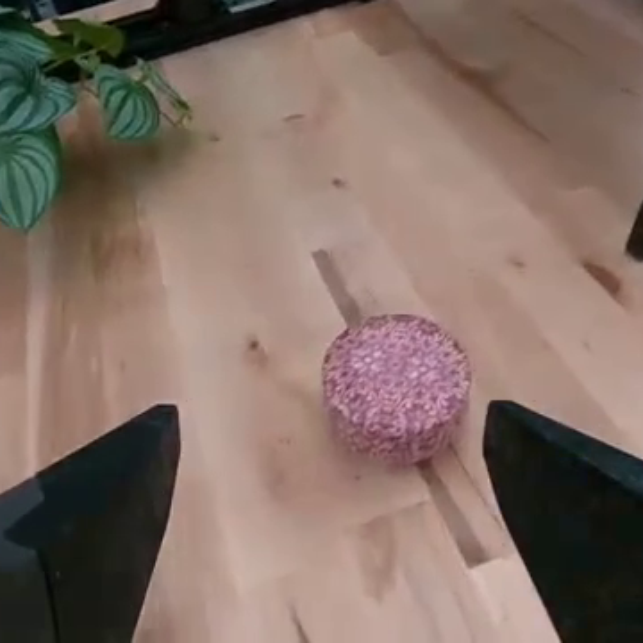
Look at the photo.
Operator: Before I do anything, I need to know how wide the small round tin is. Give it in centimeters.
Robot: around 5.8 centimeters
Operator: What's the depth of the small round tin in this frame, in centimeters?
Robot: around 23.6 centimeters
